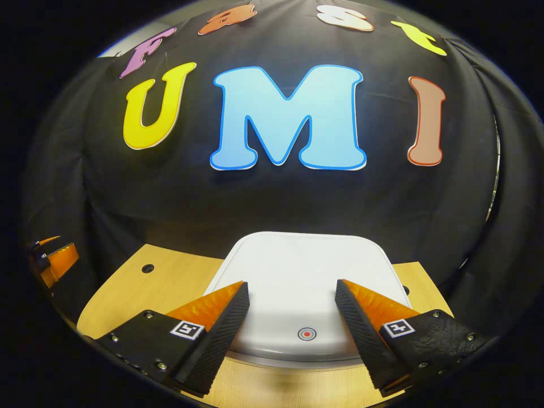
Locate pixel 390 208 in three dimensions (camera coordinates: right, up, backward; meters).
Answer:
(0.314, -0.013, -0.410)

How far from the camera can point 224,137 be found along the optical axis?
0.381m

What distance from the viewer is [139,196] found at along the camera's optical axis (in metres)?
0.501

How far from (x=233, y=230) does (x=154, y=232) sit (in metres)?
0.344

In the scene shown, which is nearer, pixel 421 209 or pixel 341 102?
pixel 341 102

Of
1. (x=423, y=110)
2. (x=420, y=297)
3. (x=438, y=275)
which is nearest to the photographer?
(x=423, y=110)

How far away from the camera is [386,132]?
0.326m

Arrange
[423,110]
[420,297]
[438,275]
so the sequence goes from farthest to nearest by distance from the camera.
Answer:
[438,275] > [420,297] > [423,110]

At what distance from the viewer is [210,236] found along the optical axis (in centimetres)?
52.6

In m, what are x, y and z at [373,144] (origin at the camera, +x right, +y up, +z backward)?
(0.223, 0.155, -0.344)

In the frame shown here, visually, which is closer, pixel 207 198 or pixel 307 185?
pixel 307 185

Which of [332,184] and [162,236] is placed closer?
[332,184]

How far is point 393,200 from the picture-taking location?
39.9 centimetres

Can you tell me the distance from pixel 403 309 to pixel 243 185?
1.325 feet

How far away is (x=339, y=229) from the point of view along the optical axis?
44.3cm

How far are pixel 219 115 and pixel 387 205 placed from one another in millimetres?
493

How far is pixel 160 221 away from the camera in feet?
1.752

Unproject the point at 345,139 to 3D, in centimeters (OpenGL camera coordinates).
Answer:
(15.0, 15.5, -33.6)

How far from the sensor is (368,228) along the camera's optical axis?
1.436 ft

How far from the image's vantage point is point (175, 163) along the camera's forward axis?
17.10 inches

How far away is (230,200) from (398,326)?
0.441 meters

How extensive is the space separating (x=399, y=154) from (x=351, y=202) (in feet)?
0.605

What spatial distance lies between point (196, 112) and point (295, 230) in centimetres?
43.2
